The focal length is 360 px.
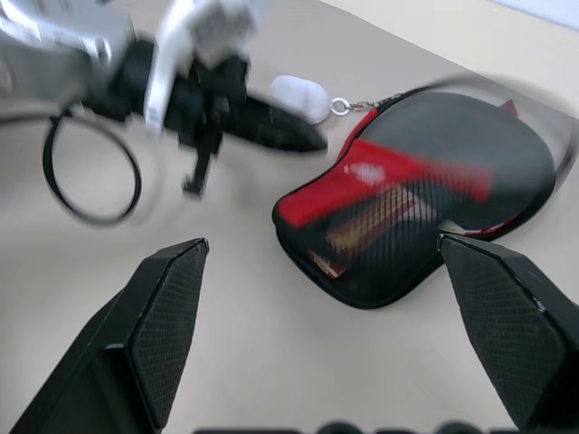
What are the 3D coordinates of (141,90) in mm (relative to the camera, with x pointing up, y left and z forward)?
(78, 89, 219)

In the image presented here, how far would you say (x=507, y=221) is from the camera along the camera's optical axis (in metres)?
0.28

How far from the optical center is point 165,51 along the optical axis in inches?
7.82

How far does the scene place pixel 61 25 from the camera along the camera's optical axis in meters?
0.19

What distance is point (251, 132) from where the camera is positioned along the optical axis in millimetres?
240

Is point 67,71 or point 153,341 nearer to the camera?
point 153,341

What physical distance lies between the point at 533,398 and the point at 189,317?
7.4 cm

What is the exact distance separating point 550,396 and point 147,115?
226 millimetres

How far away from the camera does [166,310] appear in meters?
0.07

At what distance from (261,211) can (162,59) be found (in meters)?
0.14

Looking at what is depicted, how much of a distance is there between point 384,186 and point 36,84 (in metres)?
0.24

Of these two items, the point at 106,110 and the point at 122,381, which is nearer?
the point at 122,381

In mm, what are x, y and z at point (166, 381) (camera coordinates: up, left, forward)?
(-33, 24, 72)

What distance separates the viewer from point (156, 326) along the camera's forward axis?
2.67 inches

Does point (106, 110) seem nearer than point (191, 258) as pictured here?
No

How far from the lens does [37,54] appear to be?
19.4 centimetres

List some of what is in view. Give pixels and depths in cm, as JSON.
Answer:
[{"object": "paddle", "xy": [379, 221], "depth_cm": 26.8}]

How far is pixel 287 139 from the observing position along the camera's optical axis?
0.25 m
